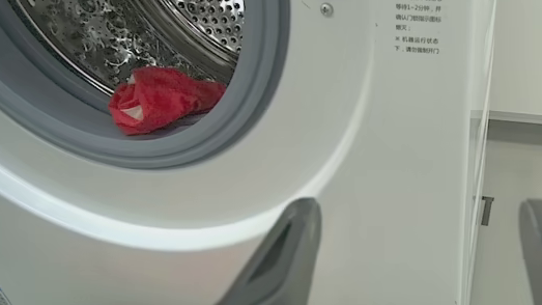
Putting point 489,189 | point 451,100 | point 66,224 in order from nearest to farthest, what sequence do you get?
point 451,100 < point 66,224 < point 489,189

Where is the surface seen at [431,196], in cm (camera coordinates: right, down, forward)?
(11.4, 3.0, 35.0)

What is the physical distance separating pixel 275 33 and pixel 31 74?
26.7cm

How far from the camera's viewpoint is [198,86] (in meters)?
0.508

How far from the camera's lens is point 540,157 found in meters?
0.887

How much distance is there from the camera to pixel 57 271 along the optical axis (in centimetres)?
55.6

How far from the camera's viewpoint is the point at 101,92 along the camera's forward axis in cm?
53.6

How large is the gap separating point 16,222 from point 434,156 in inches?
15.95

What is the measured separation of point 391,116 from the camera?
0.332m

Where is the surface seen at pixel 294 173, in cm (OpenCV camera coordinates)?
(1.9, 1.6, 40.6)

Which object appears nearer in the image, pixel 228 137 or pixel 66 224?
pixel 228 137

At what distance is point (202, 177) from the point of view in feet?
1.460

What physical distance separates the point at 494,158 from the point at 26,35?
2.428ft

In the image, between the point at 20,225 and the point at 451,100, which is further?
the point at 20,225

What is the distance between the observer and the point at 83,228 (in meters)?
0.508

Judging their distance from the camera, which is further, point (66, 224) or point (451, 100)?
point (66, 224)

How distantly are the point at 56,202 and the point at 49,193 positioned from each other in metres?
0.011

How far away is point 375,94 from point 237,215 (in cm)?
17.8

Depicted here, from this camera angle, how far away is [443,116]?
1.042ft

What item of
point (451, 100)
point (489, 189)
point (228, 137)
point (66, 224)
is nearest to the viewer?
point (451, 100)

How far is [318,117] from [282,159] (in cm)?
5.0

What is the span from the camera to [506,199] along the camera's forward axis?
0.791 m

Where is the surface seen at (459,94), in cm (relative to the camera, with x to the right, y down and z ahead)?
(11.7, -3.8, 30.6)
